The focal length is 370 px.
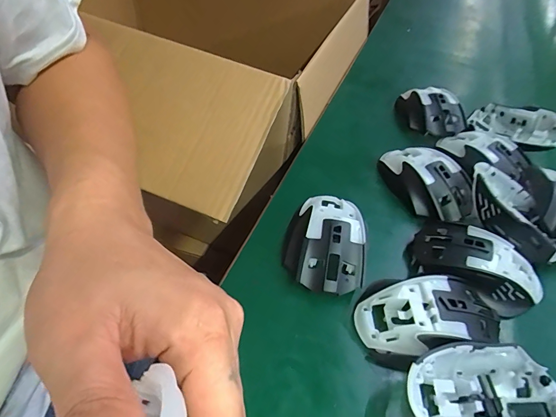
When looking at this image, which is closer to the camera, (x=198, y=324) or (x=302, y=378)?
(x=198, y=324)

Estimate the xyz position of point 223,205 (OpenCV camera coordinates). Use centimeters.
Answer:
(-5.6, -0.3, 37.9)

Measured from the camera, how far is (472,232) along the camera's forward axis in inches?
13.24

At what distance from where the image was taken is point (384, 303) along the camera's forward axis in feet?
0.991

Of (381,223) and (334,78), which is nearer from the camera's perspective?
(381,223)

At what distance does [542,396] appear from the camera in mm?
258

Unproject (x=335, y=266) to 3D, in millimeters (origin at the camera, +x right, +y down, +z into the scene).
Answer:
(50, 50, 316)

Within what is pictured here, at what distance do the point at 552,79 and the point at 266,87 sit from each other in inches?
41.76

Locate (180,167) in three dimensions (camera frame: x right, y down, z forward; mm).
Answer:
(-104, -44, 390)

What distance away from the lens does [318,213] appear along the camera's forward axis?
34.3cm

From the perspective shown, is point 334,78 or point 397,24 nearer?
point 397,24

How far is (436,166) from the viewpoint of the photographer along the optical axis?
0.389 metres

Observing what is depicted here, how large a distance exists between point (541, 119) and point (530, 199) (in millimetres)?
137

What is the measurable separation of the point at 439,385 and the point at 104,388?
22.2cm

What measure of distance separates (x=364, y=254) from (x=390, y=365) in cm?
8.9

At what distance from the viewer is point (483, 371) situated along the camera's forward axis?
0.271 metres

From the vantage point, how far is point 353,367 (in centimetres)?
28.4

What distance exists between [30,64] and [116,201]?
0.498 ft

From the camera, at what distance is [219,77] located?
16.74 inches

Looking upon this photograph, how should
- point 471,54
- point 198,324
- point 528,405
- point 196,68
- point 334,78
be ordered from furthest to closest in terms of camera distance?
1. point 334,78
2. point 471,54
3. point 196,68
4. point 528,405
5. point 198,324

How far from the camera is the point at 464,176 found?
1.292ft

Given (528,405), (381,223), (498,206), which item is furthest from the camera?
(381,223)

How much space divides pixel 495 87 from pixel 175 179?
570 mm
